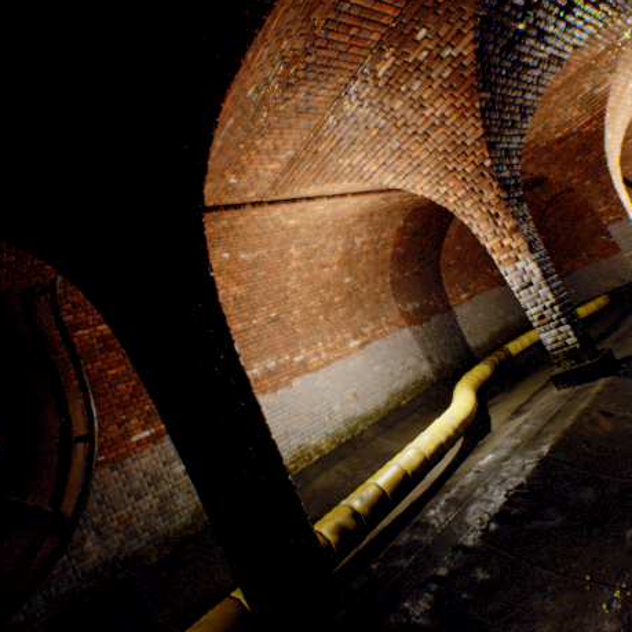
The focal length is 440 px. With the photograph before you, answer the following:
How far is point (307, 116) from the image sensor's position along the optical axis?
17.2 ft

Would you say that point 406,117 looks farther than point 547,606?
Yes

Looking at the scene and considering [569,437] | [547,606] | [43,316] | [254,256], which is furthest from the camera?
[254,256]

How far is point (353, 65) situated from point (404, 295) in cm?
760

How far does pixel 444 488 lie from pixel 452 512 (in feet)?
5.77

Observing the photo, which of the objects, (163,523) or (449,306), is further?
(449,306)

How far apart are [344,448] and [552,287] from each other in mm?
5091

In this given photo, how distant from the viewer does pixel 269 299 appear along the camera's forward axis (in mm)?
8896

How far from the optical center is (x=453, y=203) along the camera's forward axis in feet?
20.4

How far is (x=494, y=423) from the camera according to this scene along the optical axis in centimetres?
770

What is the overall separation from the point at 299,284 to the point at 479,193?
4.40 m

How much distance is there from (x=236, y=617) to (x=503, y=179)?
578 cm

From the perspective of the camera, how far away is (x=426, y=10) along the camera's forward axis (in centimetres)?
437

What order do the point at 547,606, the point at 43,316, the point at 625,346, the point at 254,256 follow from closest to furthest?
the point at 547,606
the point at 43,316
the point at 625,346
the point at 254,256

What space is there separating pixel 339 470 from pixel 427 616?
5850 millimetres

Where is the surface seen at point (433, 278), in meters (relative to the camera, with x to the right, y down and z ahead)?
(3.43, -1.07, 12.70)

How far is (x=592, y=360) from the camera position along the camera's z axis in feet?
18.1

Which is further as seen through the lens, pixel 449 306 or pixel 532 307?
pixel 449 306

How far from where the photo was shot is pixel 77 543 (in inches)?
242

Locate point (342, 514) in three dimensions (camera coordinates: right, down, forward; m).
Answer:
(0.28, 2.03, 4.45)

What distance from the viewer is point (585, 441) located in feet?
13.4

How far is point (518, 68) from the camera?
5.53m

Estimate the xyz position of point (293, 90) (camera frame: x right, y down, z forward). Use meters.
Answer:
(-0.22, -2.37, 4.71)
